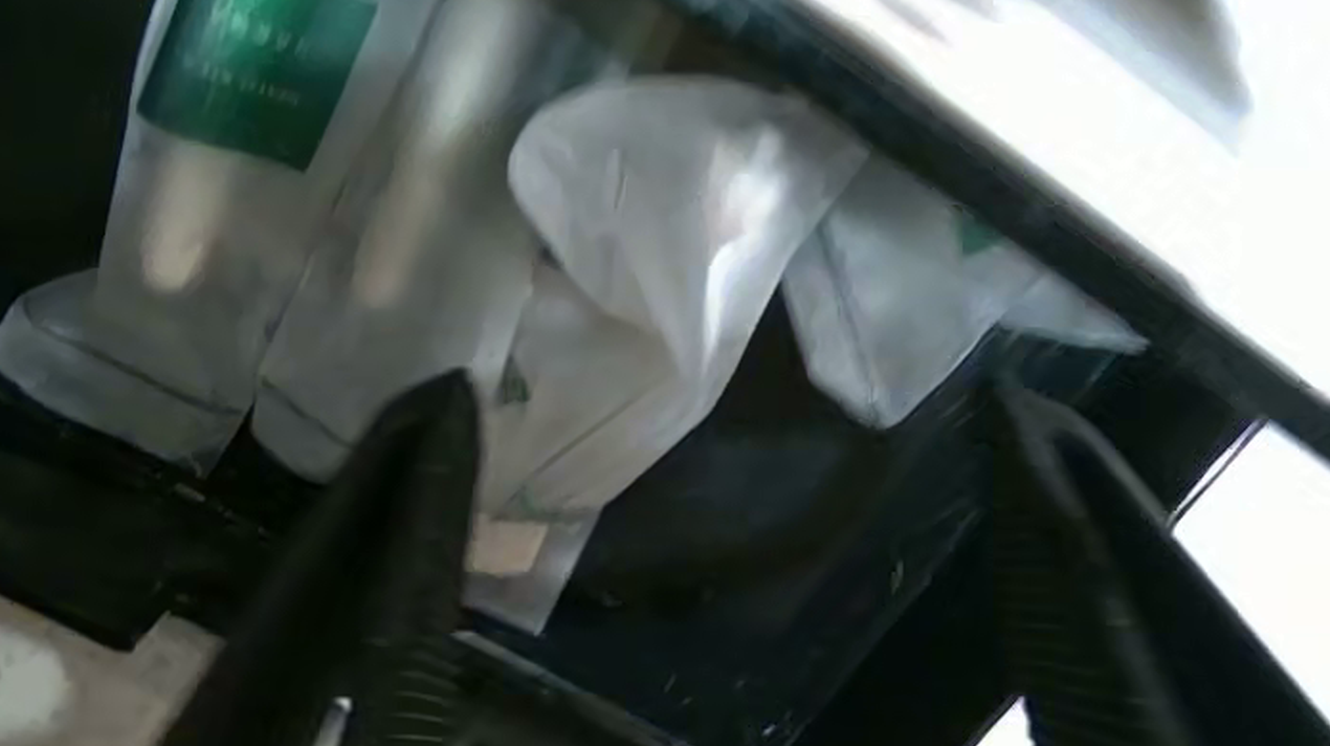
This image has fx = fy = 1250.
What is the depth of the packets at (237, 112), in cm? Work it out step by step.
Actual span ≈ 3.2 cm
Edge pixels: (137, 65), (350, 165)
Apparent span = √((350 − 137)² + (165 − 65)²) = 235 px
Distance = focal length × actual span ÷ apparent span = 1250 × 3.2 ÷ 235 = 17.0 cm
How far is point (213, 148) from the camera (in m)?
0.178
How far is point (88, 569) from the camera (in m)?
0.190
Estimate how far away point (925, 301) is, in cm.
18.3
